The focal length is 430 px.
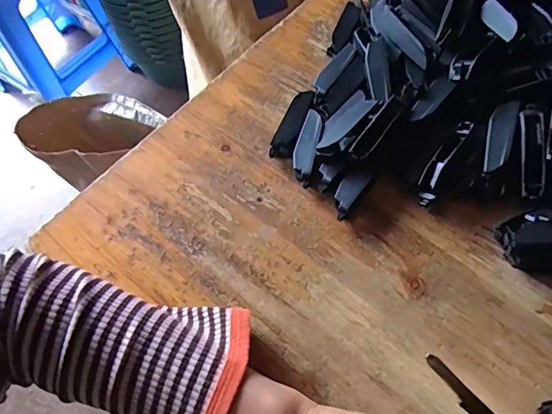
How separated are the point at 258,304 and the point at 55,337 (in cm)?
13.4

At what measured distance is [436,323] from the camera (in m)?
0.308

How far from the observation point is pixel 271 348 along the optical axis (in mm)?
303

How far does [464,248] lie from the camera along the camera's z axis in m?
0.331

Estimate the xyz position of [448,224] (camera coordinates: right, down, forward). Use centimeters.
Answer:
(13.7, 1.4, 34.1)

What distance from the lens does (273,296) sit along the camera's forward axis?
32.0cm

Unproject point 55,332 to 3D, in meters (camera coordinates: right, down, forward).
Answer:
(-0.128, 0.073, 0.251)

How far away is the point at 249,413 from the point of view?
235 mm

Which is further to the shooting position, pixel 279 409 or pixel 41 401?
pixel 41 401

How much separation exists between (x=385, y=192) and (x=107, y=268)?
0.229 metres

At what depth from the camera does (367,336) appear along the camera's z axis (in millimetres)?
304

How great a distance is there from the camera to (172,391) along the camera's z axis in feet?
0.802

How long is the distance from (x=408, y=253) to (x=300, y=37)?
0.816ft

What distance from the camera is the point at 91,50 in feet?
4.309

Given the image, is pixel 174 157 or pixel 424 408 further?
pixel 174 157

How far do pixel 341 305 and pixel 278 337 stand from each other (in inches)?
2.03

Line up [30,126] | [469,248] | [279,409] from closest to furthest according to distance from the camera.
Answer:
1. [279,409]
2. [469,248]
3. [30,126]

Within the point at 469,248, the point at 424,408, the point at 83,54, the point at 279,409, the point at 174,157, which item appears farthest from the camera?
the point at 83,54

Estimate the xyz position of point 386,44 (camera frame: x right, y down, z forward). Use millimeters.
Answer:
(98, -144, 382)

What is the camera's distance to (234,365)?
0.831 ft

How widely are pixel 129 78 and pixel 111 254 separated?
4.130 feet

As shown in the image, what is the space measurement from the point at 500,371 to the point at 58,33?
68.59 inches
